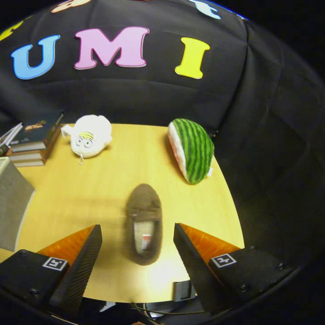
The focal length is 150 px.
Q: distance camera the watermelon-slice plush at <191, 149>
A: 44.6 centimeters
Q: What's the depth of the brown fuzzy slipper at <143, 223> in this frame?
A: 30.2 centimeters
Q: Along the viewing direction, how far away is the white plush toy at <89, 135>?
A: 45.3 centimeters
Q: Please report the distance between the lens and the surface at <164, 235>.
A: 32.9 centimeters
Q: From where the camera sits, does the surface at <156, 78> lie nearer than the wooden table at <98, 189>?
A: no
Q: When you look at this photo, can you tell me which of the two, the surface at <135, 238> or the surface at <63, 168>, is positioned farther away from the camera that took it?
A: the surface at <63, 168>
